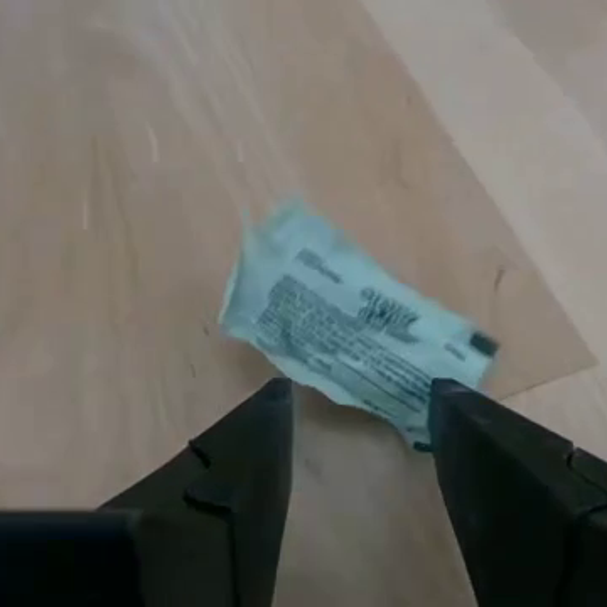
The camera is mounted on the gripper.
For a straight-on approach to the pale green sachet at (x=361, y=339), shift the end effector 0.0 centimetres to the right and 1.1 centimetres up.
